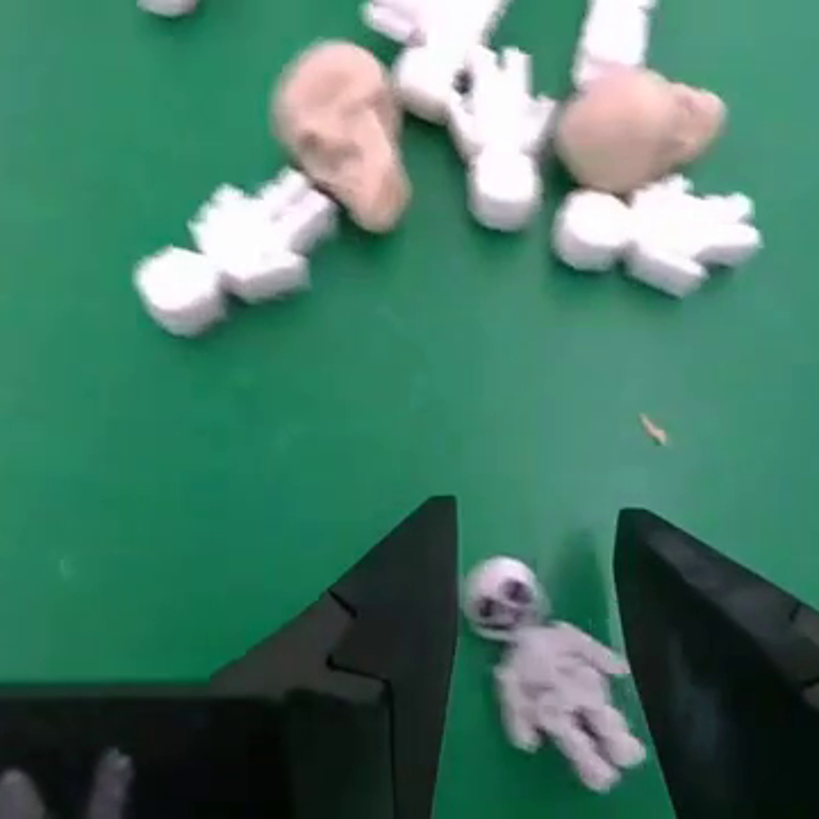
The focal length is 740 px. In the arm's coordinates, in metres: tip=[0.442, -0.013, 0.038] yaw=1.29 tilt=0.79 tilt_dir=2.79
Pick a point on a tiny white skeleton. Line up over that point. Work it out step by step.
Tiny white skeleton: at (549, 667)
Spot straight below the gripper: (534, 545)
Error right in the image: about 0.002 m
Error up in the image: about -0.018 m
Image right, in the arm's axes = (cos(yaw), sin(yaw)) = (cos(1.29), sin(1.29)) = (0.277, 0.961)
Image up, in the arm's axes = (-sin(yaw), cos(yaw)) = (-0.961, 0.277)
Move = error right * image right + error up * image up = 0.002 * (0.277, 0.961) + (-0.018) * (-0.961, 0.277) = (0.018, -0.003) m
New position = tip + move = (0.442, -0.013) + (0.018, -0.003) = (0.460, -0.016) m
Distance to move = sqrt(0.018^2 + (-0.003)^2) = 0.018 m
Lined up already (within 0.02 m)? 0.018 < 0.02, so yes
